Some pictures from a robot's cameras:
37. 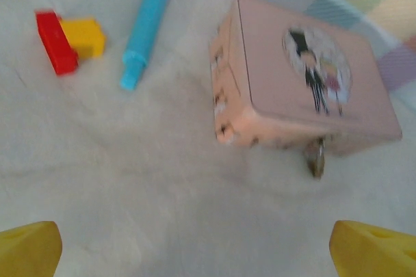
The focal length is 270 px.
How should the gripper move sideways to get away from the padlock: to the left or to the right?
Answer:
Left
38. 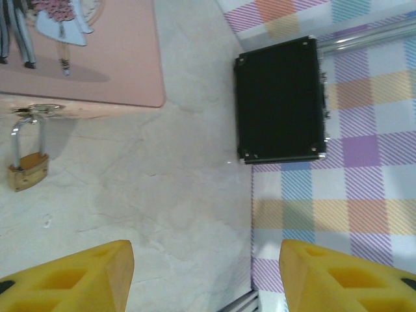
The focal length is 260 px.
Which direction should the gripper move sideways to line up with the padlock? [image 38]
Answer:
Left
